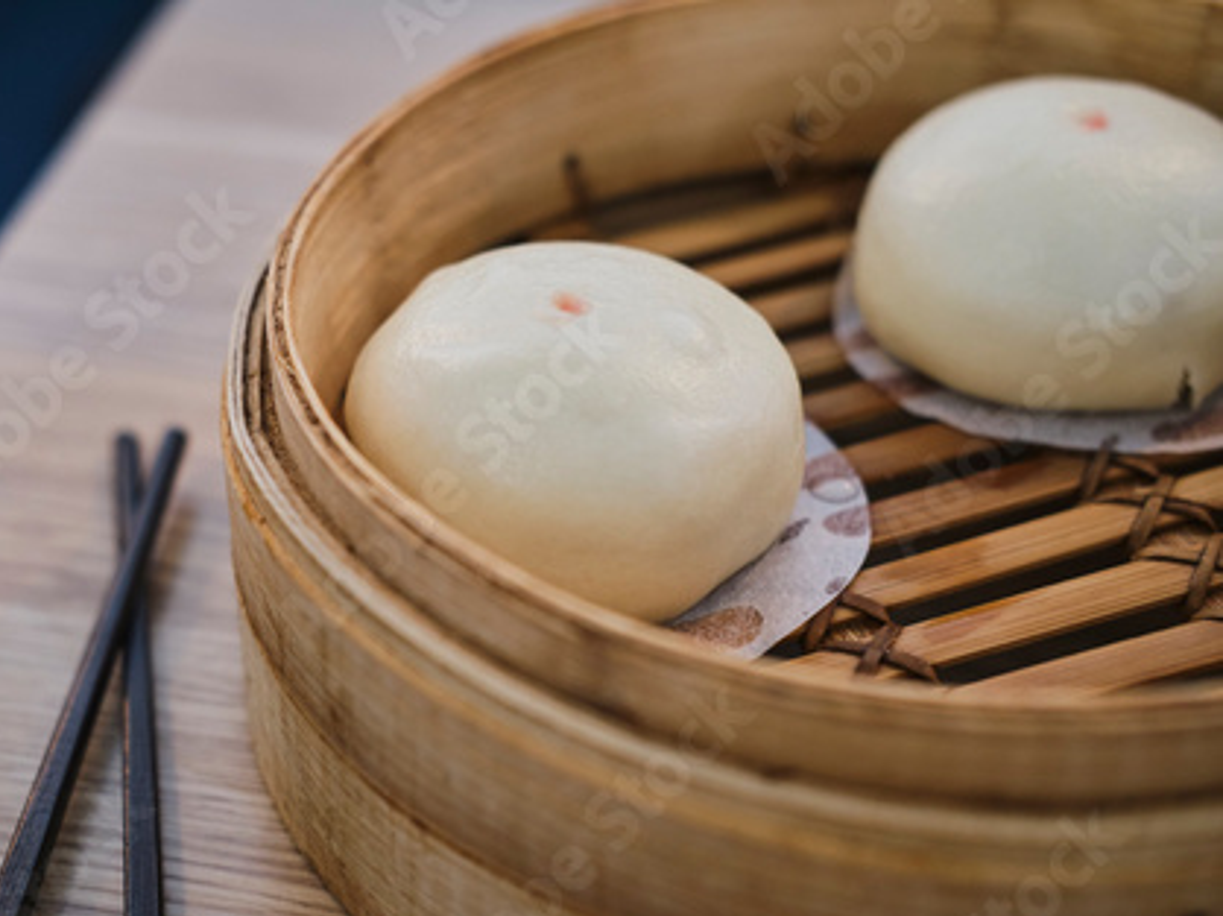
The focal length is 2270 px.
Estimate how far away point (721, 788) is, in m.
0.281
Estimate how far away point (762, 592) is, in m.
0.347
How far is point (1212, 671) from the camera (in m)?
0.336
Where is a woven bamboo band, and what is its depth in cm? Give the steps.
Position in the image: (873, 645)
Edges: (814, 616), (937, 674)
Apparent span = √((937 - 814)² + (674 - 616)²) = 136 px
Real span ≈ 2.0 cm
Distance from the camera = focal length × real span / apparent span = 2270 × 2.0 / 136 = 33.4 cm
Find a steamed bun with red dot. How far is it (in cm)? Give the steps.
Position in the image: (586, 419)
Edges: (364, 349), (797, 490)
Apparent span = √((797 - 364)² + (490 - 349)²) = 455 px
Real span ≈ 6.7 cm
Distance from the camera = focal length × real span / apparent span = 2270 × 6.7 / 455 = 33.4 cm
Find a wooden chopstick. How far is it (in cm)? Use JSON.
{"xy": [71, 736], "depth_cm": 36.2}
